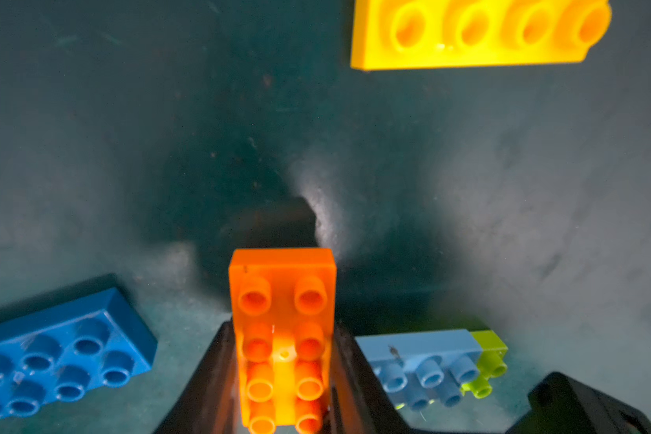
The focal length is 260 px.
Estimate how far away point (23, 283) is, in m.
0.086
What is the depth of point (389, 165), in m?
0.087
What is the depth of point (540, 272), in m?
0.123
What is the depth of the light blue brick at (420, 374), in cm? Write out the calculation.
True size ≈ 3.3 cm
Edge pixels: (418, 332), (423, 407)
Size in pixels = sqrt((423 - 418)^2 + (407 - 332)^2) = 75 px
Distance = focal length * true size / size in pixels = 260 * 3.3 / 75 = 11.4 cm
